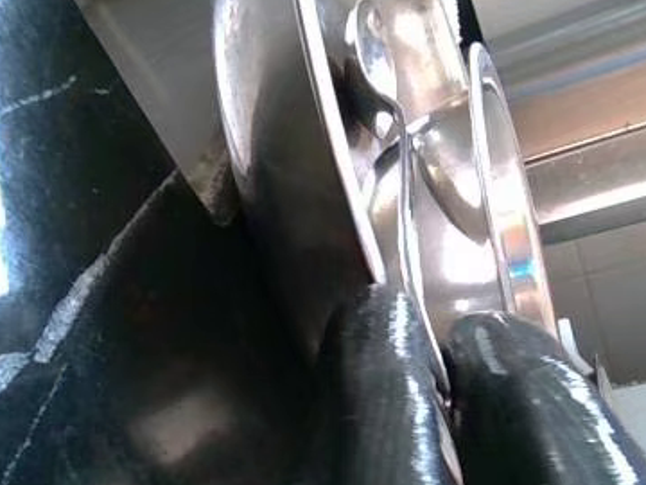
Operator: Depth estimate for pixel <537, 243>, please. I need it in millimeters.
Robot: approximately 278 millimeters
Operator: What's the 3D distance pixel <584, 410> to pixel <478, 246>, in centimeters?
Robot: approximately 12.3 centimeters
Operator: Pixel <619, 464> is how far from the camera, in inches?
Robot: approximately 2.4 inches
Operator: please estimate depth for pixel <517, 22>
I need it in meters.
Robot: approximately 0.431 meters
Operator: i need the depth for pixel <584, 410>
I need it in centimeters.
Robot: approximately 6.6 centimeters
